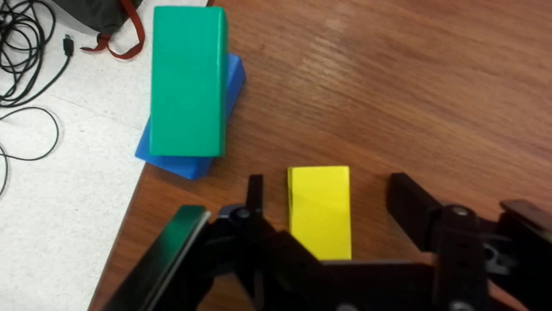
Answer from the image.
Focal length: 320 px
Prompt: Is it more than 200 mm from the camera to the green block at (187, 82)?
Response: no

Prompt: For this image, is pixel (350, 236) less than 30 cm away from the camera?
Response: yes

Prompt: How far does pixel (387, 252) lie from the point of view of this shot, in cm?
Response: The camera is 17.3 cm from pixel (387, 252).

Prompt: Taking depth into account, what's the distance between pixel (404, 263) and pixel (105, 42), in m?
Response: Straight line: 1.054 m.

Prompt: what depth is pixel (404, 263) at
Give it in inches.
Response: 3.8 in.

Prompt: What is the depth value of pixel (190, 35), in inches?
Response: Looks like 5.0 in.

